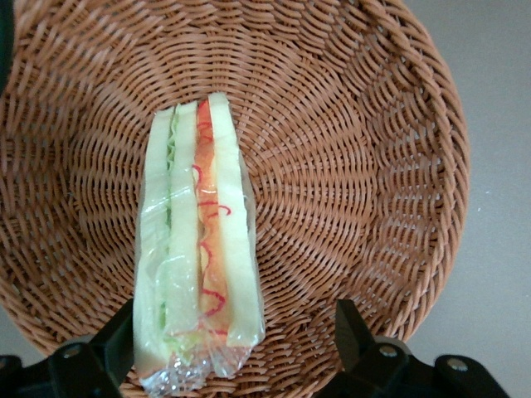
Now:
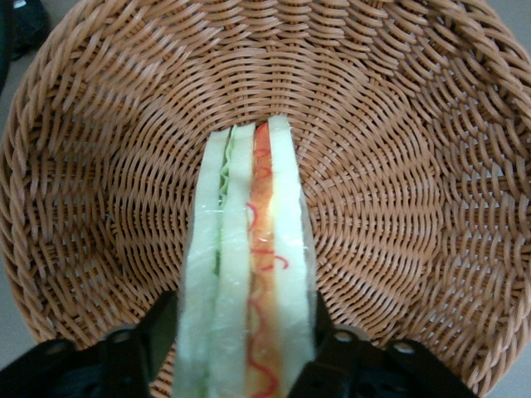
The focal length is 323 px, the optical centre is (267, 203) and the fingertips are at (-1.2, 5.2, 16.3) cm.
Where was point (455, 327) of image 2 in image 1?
[388, 280]
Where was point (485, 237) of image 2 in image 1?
[410, 197]
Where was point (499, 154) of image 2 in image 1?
[413, 120]
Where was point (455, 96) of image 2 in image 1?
[373, 70]
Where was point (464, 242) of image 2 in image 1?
[394, 203]
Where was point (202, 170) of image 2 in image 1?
[149, 142]
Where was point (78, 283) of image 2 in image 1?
[42, 255]
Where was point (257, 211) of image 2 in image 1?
[201, 170]
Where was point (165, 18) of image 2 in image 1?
[108, 7]
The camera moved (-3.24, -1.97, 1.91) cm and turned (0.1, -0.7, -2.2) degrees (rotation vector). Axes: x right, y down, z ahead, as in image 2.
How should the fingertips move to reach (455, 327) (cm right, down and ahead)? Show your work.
Match in image 1: (388, 280)
Lens distortion: small
With the camera's turn undone = (388, 280) rotated by (-0.1, 0.7, 2.2) degrees = (389, 286)
Shift in x = 389 - 455 = -66 px
Pixels from centre = 389 - 267 = 122 px
Depth = (focal length * move right - pixels from centre * move ahead) / shift = (323 * (-3.24) - 122 * 1.91) / (-66) = (-1046.52 - 233.02) / (-66) = -1279.54 / (-66) = 19.4 cm
Right of the camera = (x - centre x) * depth / focal length = (455 - 267) * 19.4 / 323 = 11.3 cm
Down from the camera = (y - centre y) * depth / focal length = (327 - 203) * 19.4 / 323 = 7.4 cm
From the fingertips = (right, down, depth) - fingertips = (11.3, 7.4, 19.4) - (-1.2, 5.2, 16.3) = (12.5, 2.2, 3.1) cm
Would the fingertips close on that exact spot? no
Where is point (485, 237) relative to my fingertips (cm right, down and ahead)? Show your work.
Match in image 1: (410, 197)
Lens distortion: small
With the camera's turn undone = (410, 197) rotated by (-0.1, 0.7, 2.2) degrees = (415, 203)
Shift in x = 415 - 485 = -70 px
Pixels from centre = 415 - 267 = 148 px
Depth = (focal length * move right - pixels from centre * move ahead) / shift = (323 * (-3.24) - 148 * 1.91) / (-70) = (-1046.52 - 282.68) / (-70) = -1329.2 / (-70) = 19.0 cm
Right of the camera ~ 13.0 cm
Down from the camera ~ 2.0 cm
From the fingertips = (right, down, depth) - fingertips = (13.0, 2.0, 19.0) - (-1.2, 5.2, 16.3) = (14.2, -3.2, 2.7) cm
Would the fingertips close on that exact spot? no
